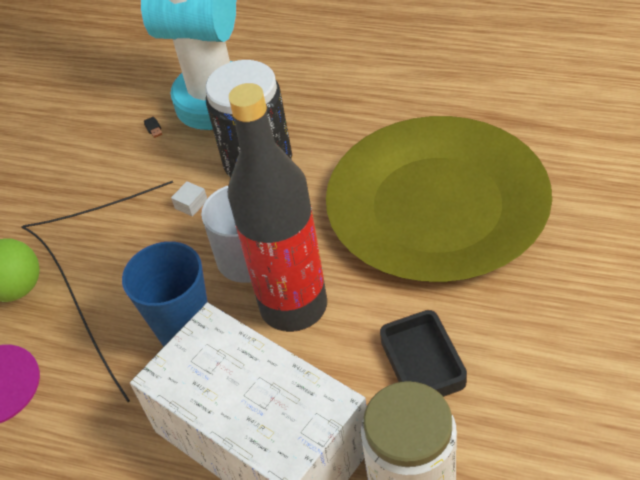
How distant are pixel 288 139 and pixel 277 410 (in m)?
0.41

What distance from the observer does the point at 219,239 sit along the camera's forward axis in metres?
0.96

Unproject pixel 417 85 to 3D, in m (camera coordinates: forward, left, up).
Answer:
(1.194, -0.130, 0.206)

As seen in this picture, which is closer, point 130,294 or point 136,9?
point 130,294

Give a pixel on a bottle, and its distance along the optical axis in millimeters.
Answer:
(274, 220), 824 millimeters

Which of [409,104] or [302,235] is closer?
[302,235]

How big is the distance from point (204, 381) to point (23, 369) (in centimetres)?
25.8

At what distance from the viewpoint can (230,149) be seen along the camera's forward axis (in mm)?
1064

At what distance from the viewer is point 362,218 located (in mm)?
1043

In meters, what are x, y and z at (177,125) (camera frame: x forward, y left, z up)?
(1.196, 0.190, 0.153)

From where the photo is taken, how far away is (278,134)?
106.4 cm

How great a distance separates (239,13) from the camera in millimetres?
1342

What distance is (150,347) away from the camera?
97.0 centimetres

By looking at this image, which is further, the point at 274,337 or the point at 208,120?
the point at 208,120

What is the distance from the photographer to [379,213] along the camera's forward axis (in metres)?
1.05

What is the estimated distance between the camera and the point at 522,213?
101.7 centimetres

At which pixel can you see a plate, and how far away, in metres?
(439, 198), 1.056 metres

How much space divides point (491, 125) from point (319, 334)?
35.0cm

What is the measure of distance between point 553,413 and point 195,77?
603mm
